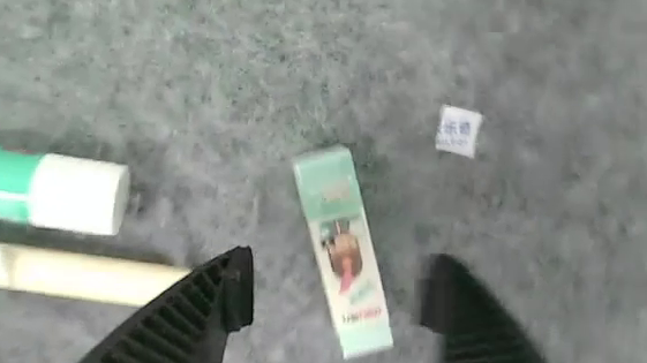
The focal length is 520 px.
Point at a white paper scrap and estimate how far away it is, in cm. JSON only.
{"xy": [457, 130], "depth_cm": 16.6}
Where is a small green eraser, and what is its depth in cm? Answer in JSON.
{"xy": [344, 250], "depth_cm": 16.0}
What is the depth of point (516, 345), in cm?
9.5
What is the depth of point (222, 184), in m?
0.16
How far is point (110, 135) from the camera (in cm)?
15.9
